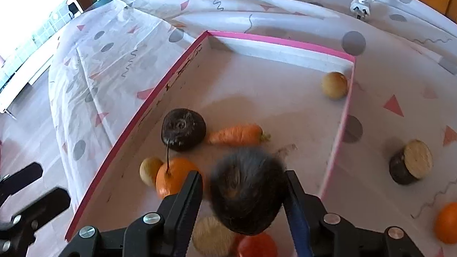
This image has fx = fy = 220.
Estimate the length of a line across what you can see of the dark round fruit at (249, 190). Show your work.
Physical span: about 3.9 cm
Edges: (213, 168), (279, 210)
Span in pixels = sqrt((279 - 213)^2 + (210 - 168)^2) = 78 px
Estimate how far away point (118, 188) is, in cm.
20.3
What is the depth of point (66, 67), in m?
0.404
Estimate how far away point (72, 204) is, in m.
0.221
